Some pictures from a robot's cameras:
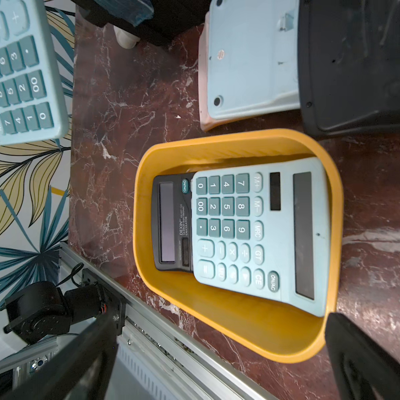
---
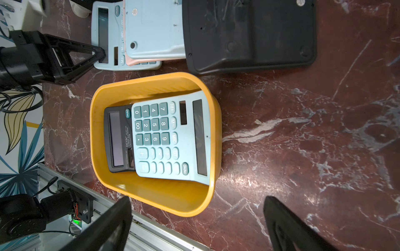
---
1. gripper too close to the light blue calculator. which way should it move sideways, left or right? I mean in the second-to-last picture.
left
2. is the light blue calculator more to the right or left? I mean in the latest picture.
left
